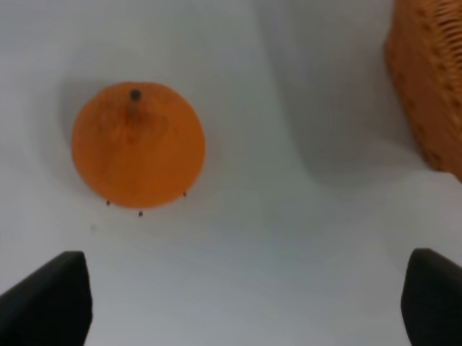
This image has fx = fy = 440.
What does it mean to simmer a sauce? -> Cook it gently just below boiling
Estimate the distance between the camera and the basket at pixel (429, 86). Report lengths in mm. Return JSON. -> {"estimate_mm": 257}
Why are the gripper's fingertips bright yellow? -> The gripper's fingertips aren't yellow; they look black.
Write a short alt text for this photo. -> Gripper above a fruit-like object and woven-looking container
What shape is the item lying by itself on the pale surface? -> It is roughly round.
Sideways adjustment for the basket at pixel (429, 86)? Report lengths in mm. Return JSON. Use signs: + is left. -> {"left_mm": -111}
